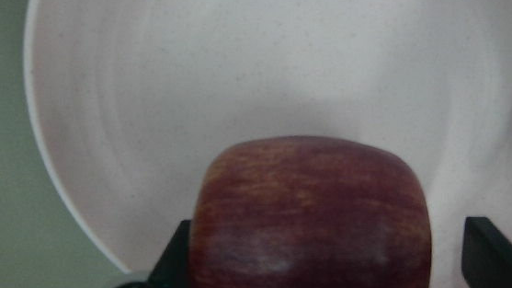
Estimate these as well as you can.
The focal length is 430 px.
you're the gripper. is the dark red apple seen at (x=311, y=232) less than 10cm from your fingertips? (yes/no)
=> Yes
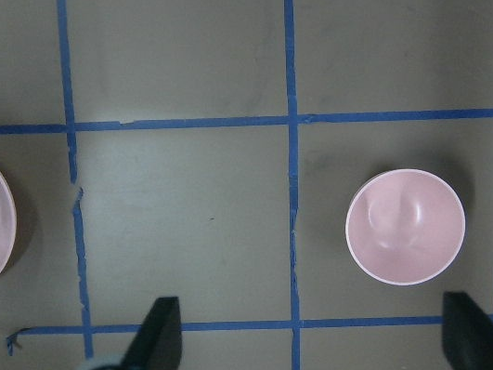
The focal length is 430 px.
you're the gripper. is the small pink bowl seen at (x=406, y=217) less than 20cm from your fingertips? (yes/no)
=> No
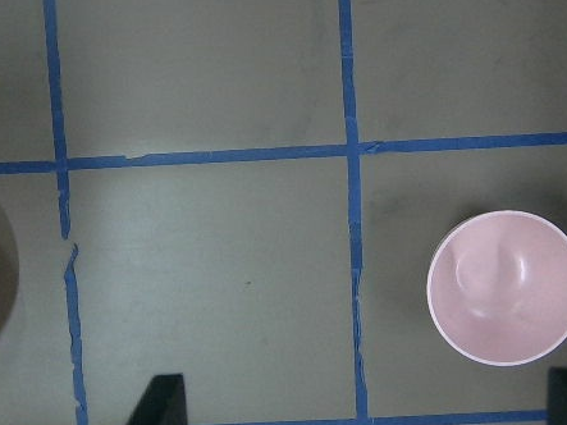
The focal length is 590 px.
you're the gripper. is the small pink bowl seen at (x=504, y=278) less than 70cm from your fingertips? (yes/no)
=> Yes
